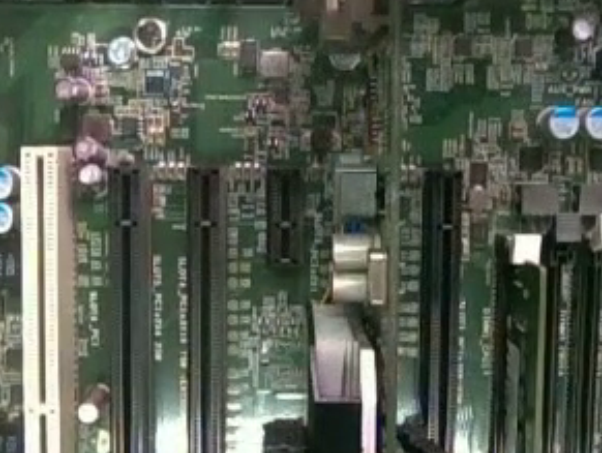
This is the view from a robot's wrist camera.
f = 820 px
depth from camera for the surface at (437, 311)
[1] 21.7 centimetres [2] 14.0 centimetres
1
From this vantage point, how far off is the surface at (412, 160)?
[1] 10.2 centimetres [2] 21.5 centimetres [3] 96.1 centimetres [4] 45.5 centimetres
2
How far does the camera sit from the surface at (32, 187)?
[1] 9.6 centimetres [2] 20.5 centimetres [3] 4.5 centimetres
2
Give the depth of the surface at (243, 185) relative to the camera.
[1] 42.6 centimetres [2] 11.0 centimetres [3] 84.0 centimetres [4] 21.6 centimetres
4
how far the surface at (538, 443) from the surface at (437, 311)
[1] 4.5 centimetres [2] 9.8 centimetres
1
